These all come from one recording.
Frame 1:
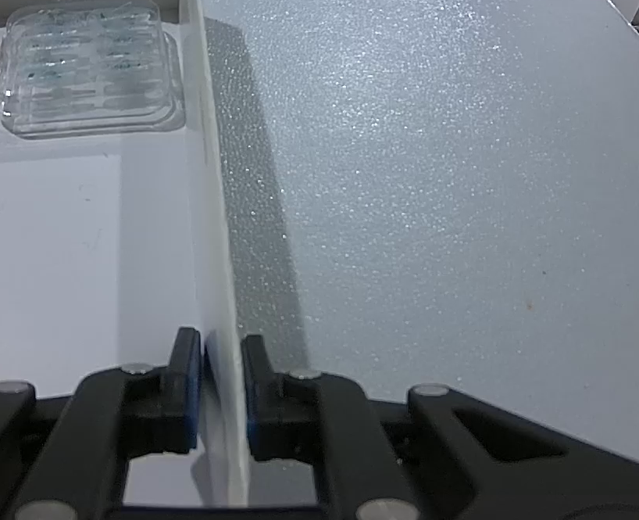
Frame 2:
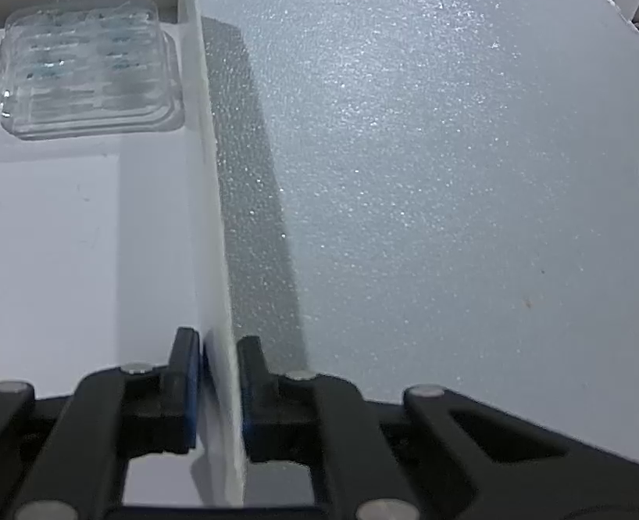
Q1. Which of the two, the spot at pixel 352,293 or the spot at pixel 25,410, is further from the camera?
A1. The spot at pixel 352,293.

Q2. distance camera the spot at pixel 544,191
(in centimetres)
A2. Approximately 23.9 centimeters.

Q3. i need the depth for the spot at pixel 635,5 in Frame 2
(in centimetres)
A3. Approximately 135.5 centimeters.

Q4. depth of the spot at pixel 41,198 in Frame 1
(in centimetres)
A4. Approximately 18.7 centimeters.

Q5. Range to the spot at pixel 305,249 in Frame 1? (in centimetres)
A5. Approximately 19.9 centimeters.

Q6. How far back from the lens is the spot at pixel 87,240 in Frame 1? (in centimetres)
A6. Approximately 18.1 centimeters.

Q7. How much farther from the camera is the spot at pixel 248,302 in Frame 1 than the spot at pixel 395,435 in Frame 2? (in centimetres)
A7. 9.6 centimeters.

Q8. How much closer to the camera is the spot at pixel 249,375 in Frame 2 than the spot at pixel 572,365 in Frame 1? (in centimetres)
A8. 9.0 centimeters.

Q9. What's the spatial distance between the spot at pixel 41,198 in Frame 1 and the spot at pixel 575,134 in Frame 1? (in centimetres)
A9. Approximately 24.6 centimeters.

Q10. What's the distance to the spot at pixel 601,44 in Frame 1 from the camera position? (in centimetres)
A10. Approximately 33.3 centimeters.

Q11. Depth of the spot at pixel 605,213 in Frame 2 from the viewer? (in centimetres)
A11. Approximately 24.0 centimeters.

